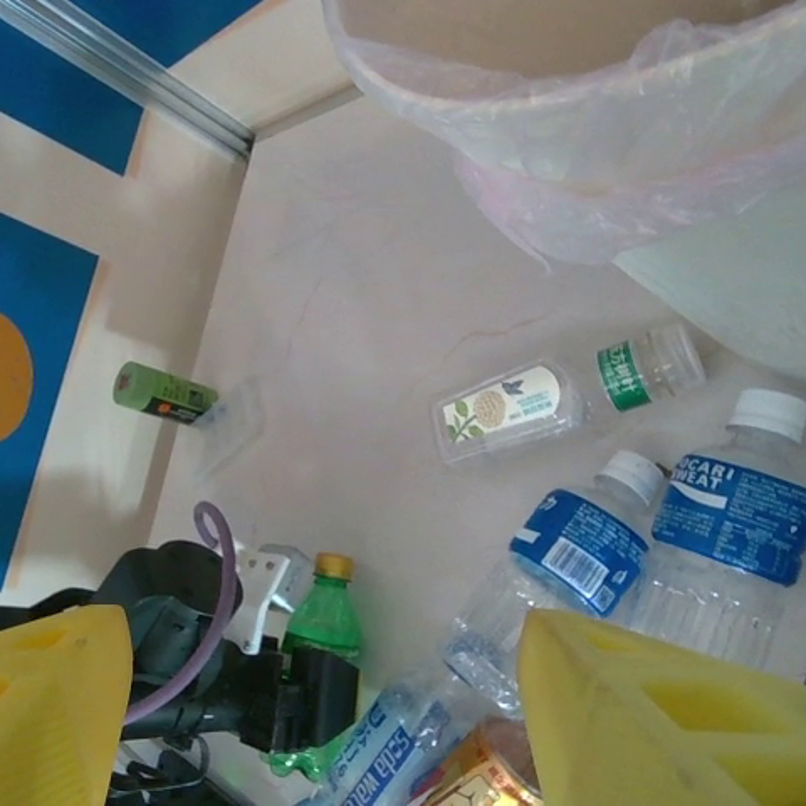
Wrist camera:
### If this photo were rotated 90 degrees counterclockwise, would the green bottle at 324,622 end up below or above the white round cap at 768,410?
below

### Gripper's leading side when heading for the white round cap at 768,410, camera view: left or right?
right

### First claim: the green bottle at 324,622 is nearer the camera than the white round cap at 768,410. Second claim: the white round cap at 768,410 is nearer the camera than the green bottle at 324,622. Which is false, the first claim or the second claim?
the first claim

### A helper must lay a rope straight from the camera to one object. Which requires the shortest rope, the white round cap at 768,410 or the green bottle at 324,622?
the white round cap

